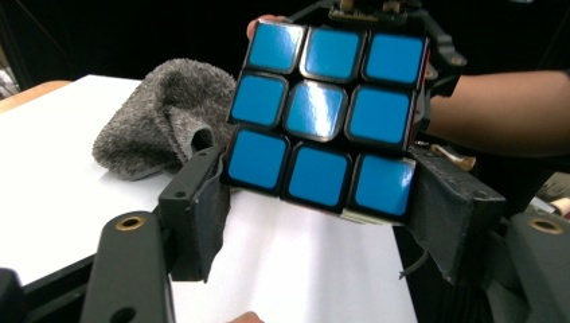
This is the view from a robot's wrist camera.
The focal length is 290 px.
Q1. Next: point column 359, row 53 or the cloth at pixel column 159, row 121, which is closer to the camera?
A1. point column 359, row 53

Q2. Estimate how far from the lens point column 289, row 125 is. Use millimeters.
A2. ~107 millimeters

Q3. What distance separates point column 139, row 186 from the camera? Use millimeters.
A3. ~289 millimeters

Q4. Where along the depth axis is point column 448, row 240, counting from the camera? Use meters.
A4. ~0.076 meters

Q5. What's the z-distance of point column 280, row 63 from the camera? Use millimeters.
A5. ~109 millimeters

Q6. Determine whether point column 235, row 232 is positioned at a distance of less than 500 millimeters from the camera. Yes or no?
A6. yes

